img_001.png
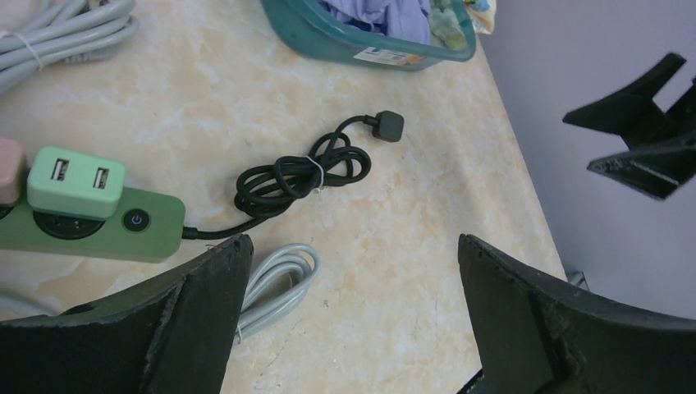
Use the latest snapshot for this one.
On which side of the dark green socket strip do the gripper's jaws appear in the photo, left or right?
Right
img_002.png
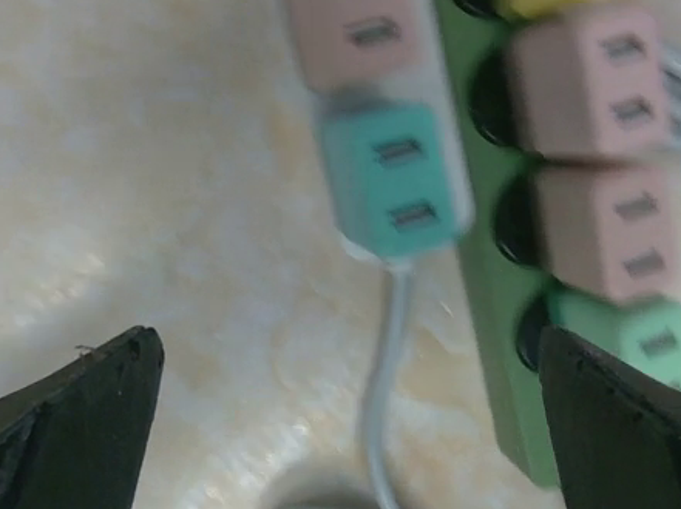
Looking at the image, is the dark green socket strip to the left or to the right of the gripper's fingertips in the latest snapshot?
Right
